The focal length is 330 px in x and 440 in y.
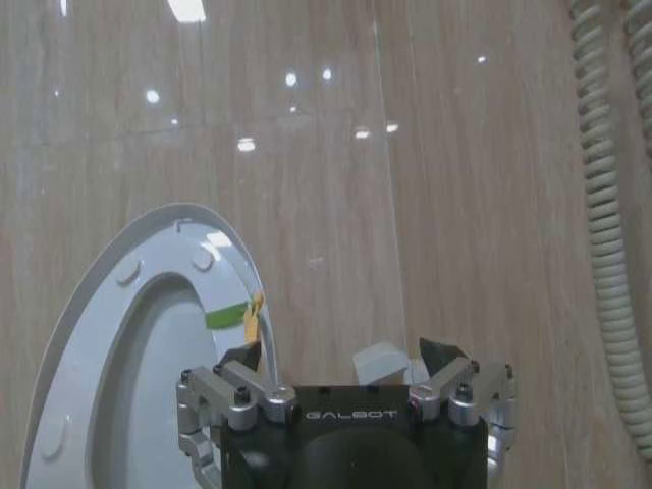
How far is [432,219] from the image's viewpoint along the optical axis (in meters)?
0.632

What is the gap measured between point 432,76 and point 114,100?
0.811 metres

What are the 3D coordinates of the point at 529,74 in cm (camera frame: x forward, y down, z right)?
(34.1, -13.6, 20.3)

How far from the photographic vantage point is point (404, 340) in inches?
33.85

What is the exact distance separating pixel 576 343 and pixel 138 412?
62.4 centimetres

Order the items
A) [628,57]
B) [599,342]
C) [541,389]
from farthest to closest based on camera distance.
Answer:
[541,389]
[599,342]
[628,57]

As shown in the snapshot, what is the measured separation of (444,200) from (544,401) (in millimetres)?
284

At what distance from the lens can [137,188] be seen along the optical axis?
33.82 inches

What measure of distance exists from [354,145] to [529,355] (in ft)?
2.041

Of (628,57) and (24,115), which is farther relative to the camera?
(24,115)

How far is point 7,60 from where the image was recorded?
87.2cm

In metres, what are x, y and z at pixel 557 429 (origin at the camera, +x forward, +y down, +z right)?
(0.339, 0.138, 0.231)

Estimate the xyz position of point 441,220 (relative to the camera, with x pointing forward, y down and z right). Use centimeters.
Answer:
(58.8, -4.0, 19.4)

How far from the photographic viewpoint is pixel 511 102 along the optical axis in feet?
1.220

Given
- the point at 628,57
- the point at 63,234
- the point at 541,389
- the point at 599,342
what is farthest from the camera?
the point at 63,234

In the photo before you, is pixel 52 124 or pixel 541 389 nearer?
pixel 541 389

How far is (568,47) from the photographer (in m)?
0.290

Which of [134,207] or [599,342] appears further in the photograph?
[134,207]

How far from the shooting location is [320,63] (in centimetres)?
90.6

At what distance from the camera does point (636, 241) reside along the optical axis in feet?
0.789

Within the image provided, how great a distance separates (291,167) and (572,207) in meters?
0.681

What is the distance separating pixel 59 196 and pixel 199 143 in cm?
37.3

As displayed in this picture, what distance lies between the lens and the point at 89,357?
1.724ft
